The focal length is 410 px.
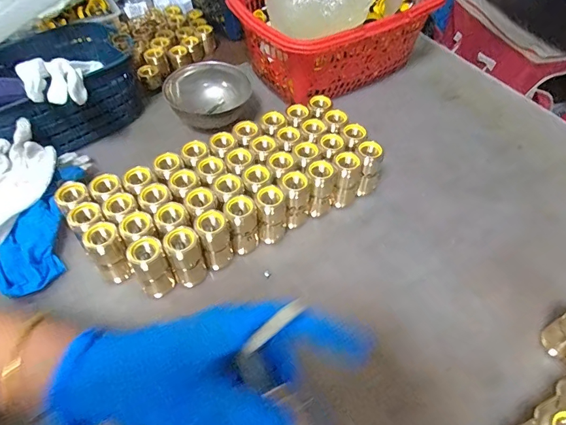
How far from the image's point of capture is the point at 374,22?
532 millimetres

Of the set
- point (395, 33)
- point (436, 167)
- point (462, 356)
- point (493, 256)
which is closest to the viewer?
point (462, 356)

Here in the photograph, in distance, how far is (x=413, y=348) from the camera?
0.380 meters

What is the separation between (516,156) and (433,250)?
191mm

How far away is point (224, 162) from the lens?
1.479 feet

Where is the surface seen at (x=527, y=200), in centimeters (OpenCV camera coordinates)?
(28.0, -1.4, 47.0)

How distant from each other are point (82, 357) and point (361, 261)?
27.3 centimetres

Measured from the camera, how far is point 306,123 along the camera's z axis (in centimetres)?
47.6

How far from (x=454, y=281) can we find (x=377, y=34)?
335mm

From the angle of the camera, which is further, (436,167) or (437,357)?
(436,167)

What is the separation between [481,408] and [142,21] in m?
0.605

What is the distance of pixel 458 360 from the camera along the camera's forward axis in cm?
37.1

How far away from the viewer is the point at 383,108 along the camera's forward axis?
1.926 feet

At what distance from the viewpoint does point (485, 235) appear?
1.454ft

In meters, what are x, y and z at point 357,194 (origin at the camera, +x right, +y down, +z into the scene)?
(0.085, -0.020, 0.465)

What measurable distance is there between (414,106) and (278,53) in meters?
0.206

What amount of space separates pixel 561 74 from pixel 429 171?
942mm

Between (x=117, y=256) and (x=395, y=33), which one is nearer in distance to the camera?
(x=117, y=256)

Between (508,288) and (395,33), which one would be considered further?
(395,33)

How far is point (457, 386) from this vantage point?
1.172 feet

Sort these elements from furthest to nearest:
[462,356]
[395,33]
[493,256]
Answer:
[395,33]
[493,256]
[462,356]

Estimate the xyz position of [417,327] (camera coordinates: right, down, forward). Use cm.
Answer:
(12.9, 11.0, 39.1)

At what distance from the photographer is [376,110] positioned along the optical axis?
589mm
